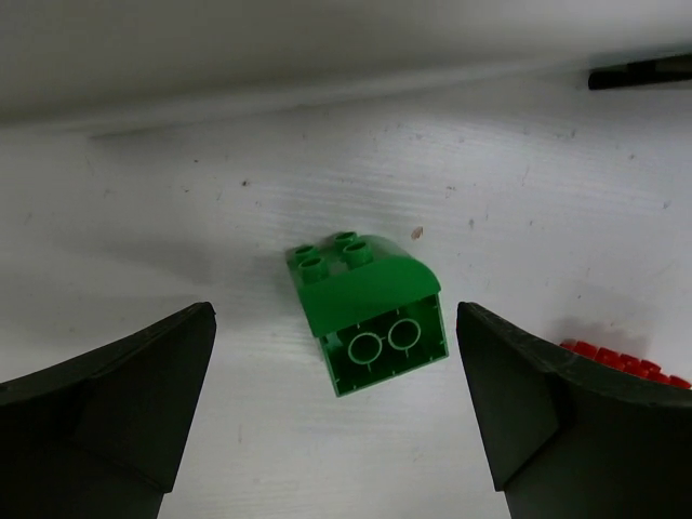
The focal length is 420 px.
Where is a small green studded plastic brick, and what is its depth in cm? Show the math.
Location: (369, 296)
Edge pixels: (309, 325), (436, 279)
Size in the image = √((436 − 309)² + (325 − 279)²) = 135 px
True size ≈ 4.6 cm
Depth = focal length × true size / size in the image = 420 × 4.6 / 135 = 14.3 cm
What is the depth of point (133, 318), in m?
0.156
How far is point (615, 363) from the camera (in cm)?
19.8
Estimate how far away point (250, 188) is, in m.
0.152
